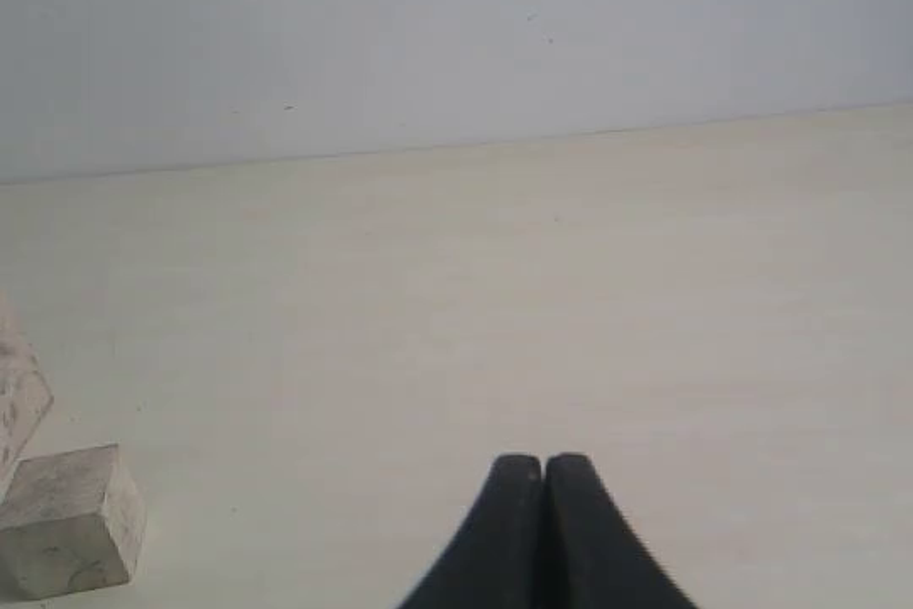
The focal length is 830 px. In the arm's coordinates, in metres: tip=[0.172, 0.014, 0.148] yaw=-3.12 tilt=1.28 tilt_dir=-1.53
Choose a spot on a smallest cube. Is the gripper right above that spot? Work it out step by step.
Smallest cube: pixel (66, 521)
Going straight down, the gripper lands: below the image
Error right in the image ≈ -0.181 m
Error up in the image ≈ 0.119 m
Image right, in the arm's axes = (cos(yaw), sin(yaw)) = (cos(-3.12), sin(-3.12)) = (-1.000, -0.022)
Image up, in the arm's axes = (-sin(yaw), cos(yaw)) = (0.022, -1.000)
Move = error right × image right + error up × image up = -0.181 × (-1.000, -0.022) + 0.119 × (0.022, -1.000) = (0.184, -0.115) m
Goal = tip + move = (0.172, 0.014) + (0.184, -0.115) = (0.356, -0.101) m
Distance to move = √(0.184² + (-0.115)²) = 0.217 m
Lined up (within 0.02 m)? 0.217 ≥ 0.02, so no
